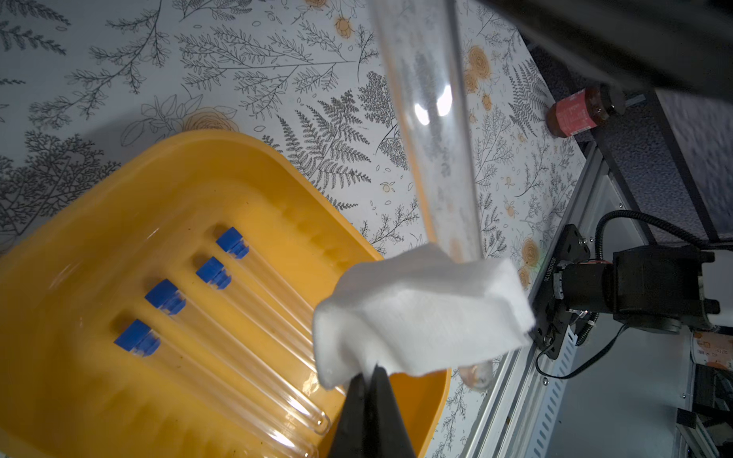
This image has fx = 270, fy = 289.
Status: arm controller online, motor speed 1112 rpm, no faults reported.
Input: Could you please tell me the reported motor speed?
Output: 1112 rpm
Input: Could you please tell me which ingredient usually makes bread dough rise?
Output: Yeast
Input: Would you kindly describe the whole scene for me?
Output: A yellow plastic tray holds several clear tubes with blue caps, and another clear tube is held up close to the camera. A blurry white piece of material on a dark gripper finger is in the foreground. To the right are a metal frame, black equipment with cables, and a small jar with a reddish label.
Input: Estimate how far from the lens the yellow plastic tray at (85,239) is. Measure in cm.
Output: Roughly 12.7cm.
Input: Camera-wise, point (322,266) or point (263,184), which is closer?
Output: Closer: point (263,184)
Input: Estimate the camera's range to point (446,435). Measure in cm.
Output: Roughly 27.8cm.
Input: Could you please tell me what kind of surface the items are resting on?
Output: They are on a pale surface printed with ferns, leafy sprigs and orange flowers.
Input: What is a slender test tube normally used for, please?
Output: It is normally used to hold small samples or liquids, often in a laboratory.
